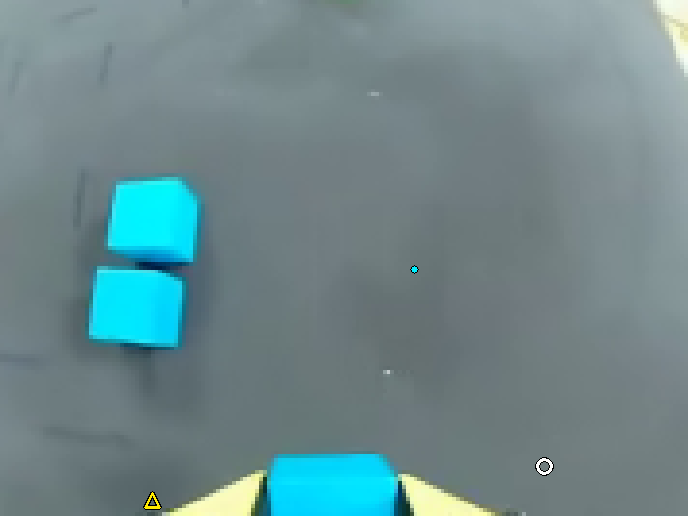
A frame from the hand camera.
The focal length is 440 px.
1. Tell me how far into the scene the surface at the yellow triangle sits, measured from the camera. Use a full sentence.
The range from the camera to the surface at the yellow triangle is 17.0 cm.
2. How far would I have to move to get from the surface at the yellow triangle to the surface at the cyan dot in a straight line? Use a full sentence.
The real-world distance between the surface at the yellow triangle and the surface at the cyan dot is approximately 16.4 cm.
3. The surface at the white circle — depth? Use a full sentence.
Seen from the camera, the surface at the white circle lies at a depth of 17.4 cm.
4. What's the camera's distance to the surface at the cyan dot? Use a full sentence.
The surface at the cyan dot lies at roughly 19.4 cm from the camera.
